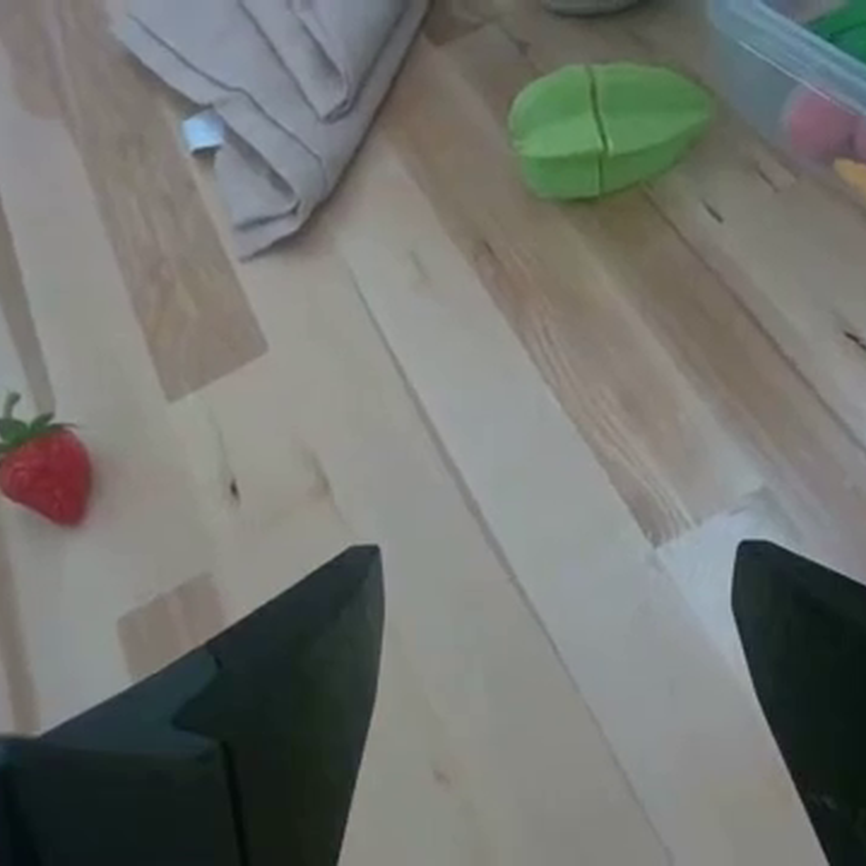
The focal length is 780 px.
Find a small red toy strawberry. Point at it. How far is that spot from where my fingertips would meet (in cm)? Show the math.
Where the fingertips would meet: at (563, 571), depth ≈ 10.9 cm
Small red toy strawberry: at (37, 465), depth ≈ 28.2 cm
Ahead = object depth - fingertip depth = 28.2 - 10.9 = 17.3 cm
Right of the fingertips ≈ -17.4 cm
Down from the fingertips ≈ -0.8 cm
Straight-line distance = √(ahead² + right² + down²) = √(17.3² + (-17.4)² + (-0.8)²) = 24.5 cm
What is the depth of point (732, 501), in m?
0.26
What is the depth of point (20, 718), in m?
0.27
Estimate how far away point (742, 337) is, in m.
0.28
